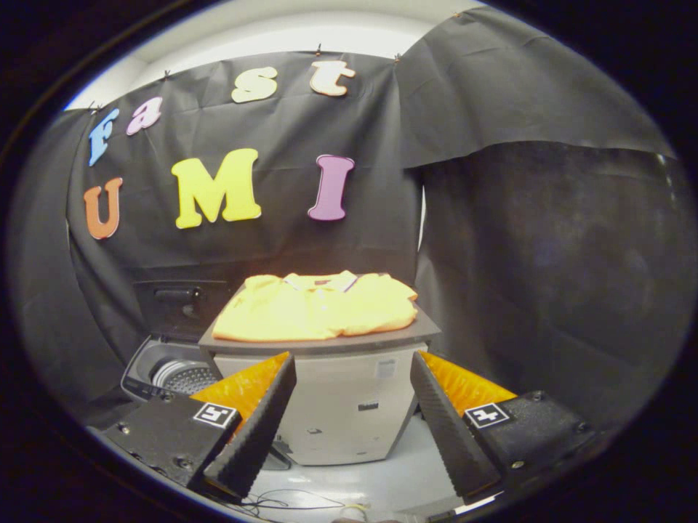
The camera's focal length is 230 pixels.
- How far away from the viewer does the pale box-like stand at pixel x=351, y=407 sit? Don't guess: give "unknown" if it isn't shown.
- The depth is 38.4 cm.
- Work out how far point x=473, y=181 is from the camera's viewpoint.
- Roughly 55.6 cm.
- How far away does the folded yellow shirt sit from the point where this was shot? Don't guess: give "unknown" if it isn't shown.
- Roughly 38.3 cm.
